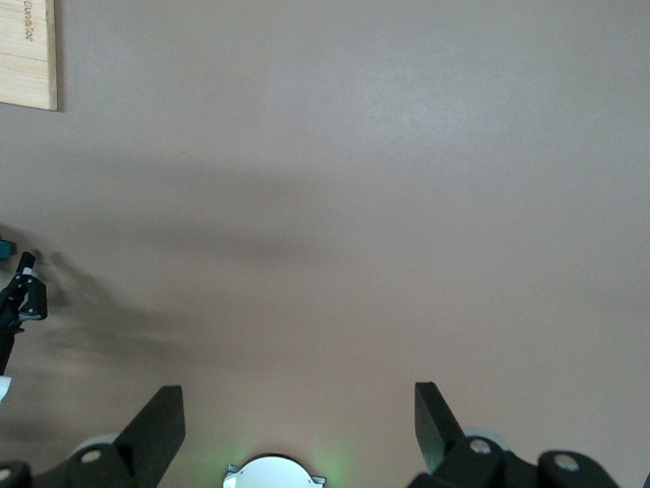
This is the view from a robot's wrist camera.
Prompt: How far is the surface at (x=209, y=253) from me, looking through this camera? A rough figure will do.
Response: About 62 centimeters

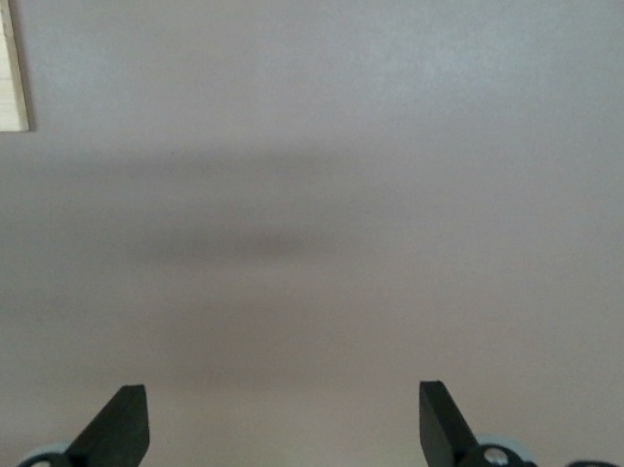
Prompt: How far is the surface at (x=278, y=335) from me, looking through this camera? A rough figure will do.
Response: About 64 centimeters

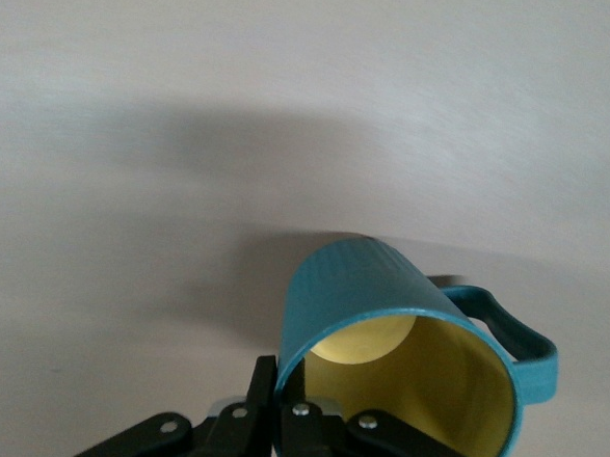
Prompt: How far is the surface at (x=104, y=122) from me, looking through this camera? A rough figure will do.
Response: About 23 centimeters

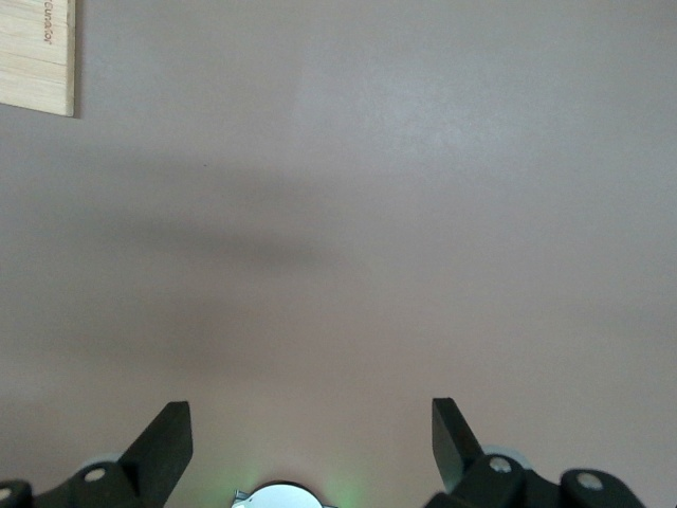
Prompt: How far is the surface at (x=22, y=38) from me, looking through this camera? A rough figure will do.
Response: About 52 centimeters

